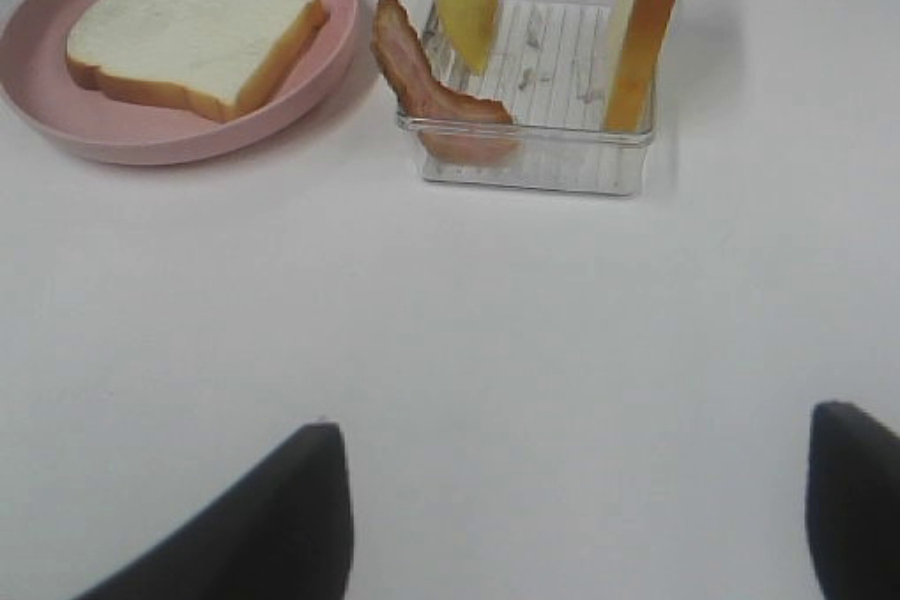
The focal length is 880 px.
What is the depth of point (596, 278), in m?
0.44
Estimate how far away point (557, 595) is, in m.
0.34
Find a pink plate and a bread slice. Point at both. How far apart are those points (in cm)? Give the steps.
Pink plate: pixel (96, 126), depth ~ 49.3 cm
Bread slice: pixel (198, 45), depth ~ 50.9 cm
Difference in the image plane ~ 7.0 cm
Depth difference = 50.9 - 49.3 = 1.6 cm
Distance = sqrt(difference in the image plane**2 + depth difference**2) = sqrt(7.0**2 + 1.6**2) = 7.2 cm
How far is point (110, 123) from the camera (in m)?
0.50
